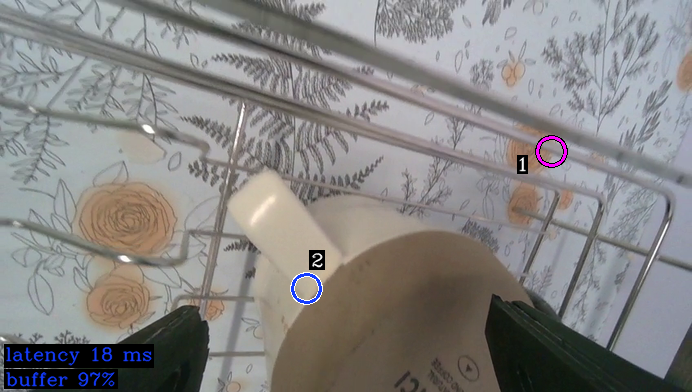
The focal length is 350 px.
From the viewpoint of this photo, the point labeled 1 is 9.4 in away.
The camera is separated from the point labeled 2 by 3.6 in.
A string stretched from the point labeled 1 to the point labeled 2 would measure 8.6 in.
